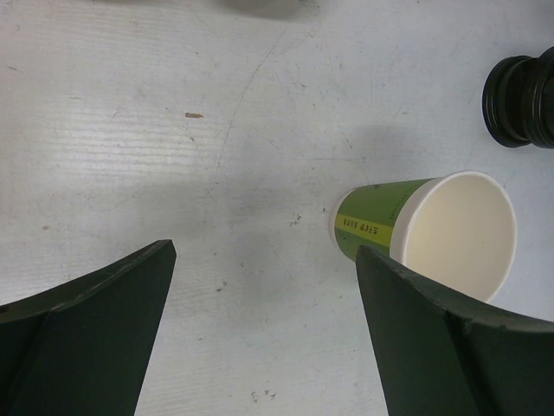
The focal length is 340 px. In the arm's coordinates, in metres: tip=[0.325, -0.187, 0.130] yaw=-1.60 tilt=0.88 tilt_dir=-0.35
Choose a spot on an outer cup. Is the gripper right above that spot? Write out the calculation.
Outer cup: at (448, 227)
Going straight down, the gripper lands at: (216, 225)
Gap right in the picture ~ 0.147 m
Gap up in the picture ~ 0.002 m
Picture right, in the arm's axes = (cos(yaw), sin(yaw)) = (cos(-1.60), sin(-1.60)) = (-0.029, -1.000)
Picture up, in the arm's axes = (-sin(yaw), cos(yaw)) = (1.000, -0.029)
Move = gap right * picture right + gap up * picture up = 0.147 * (-0.029, -1.000) + 0.002 * (1.000, -0.029) = (-0.002, -0.147) m
Target = tip + move = (0.325, -0.187) + (-0.002, -0.147) = (0.323, -0.334) m
Distance to move = sqrt((-0.002)**2 + (-0.147)**2) = 0.147 m
Lined up (within 0.02 m)? 0.147 >= 0.02, so no
